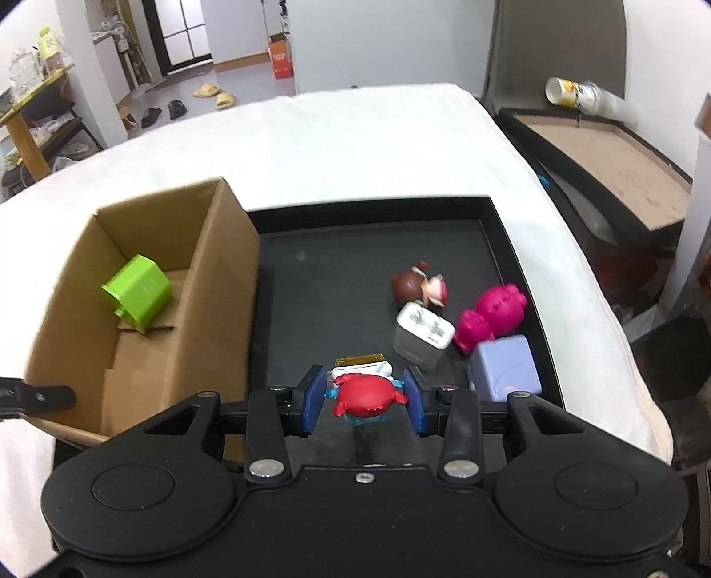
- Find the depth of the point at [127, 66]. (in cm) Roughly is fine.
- About 177 cm.
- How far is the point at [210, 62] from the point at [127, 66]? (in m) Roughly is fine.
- About 0.80 m.
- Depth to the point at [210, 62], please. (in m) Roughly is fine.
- About 2.18 m.
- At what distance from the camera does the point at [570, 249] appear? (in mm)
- About 296 mm.
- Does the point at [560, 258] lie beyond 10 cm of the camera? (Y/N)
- Y.
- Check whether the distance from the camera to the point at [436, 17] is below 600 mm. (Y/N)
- N.
